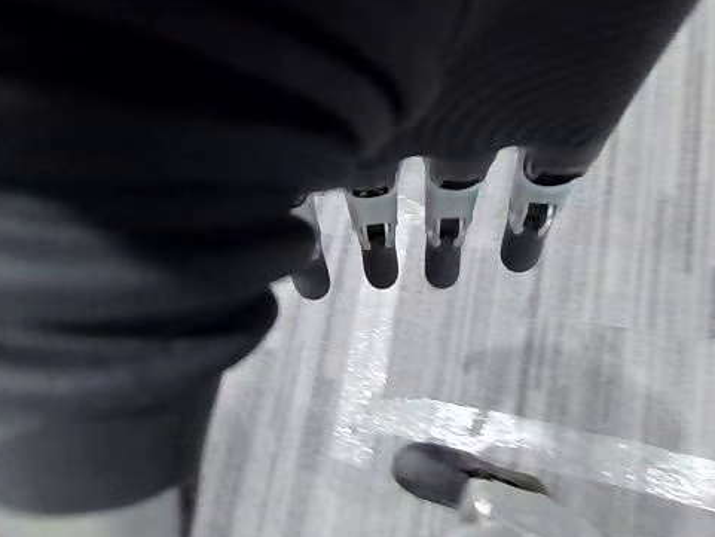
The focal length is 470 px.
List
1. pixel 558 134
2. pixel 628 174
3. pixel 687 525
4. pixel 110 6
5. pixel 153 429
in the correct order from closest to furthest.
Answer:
1. pixel 110 6
2. pixel 153 429
3. pixel 558 134
4. pixel 687 525
5. pixel 628 174

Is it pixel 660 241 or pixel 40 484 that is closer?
pixel 40 484

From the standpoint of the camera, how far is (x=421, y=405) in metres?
0.579

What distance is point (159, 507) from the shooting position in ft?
0.229

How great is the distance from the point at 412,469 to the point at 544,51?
1.764 feet

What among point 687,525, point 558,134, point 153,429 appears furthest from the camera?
point 687,525

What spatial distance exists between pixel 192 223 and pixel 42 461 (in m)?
0.038

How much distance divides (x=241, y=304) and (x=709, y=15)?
79.6 cm

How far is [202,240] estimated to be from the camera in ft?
0.204

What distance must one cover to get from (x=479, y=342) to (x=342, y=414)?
200 mm

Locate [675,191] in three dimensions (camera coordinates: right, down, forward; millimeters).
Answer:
(389, -93, 575)

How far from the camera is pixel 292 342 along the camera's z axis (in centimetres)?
64.0

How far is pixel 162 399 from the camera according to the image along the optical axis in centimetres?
6.5

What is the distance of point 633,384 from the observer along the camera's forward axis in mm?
529

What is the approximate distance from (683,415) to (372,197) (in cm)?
55.4

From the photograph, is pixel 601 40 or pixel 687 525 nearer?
pixel 601 40

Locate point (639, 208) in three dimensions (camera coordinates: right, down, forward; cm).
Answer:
(34.8, -7.2, 57.9)

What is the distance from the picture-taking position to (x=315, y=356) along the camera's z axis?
0.628 metres

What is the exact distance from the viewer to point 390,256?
0.587 ft

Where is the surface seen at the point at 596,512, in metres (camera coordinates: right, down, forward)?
(0.273, 0.278, 0.504)

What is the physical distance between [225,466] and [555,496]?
1.388ft

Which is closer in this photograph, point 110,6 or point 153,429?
point 110,6

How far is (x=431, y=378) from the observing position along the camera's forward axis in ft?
1.915
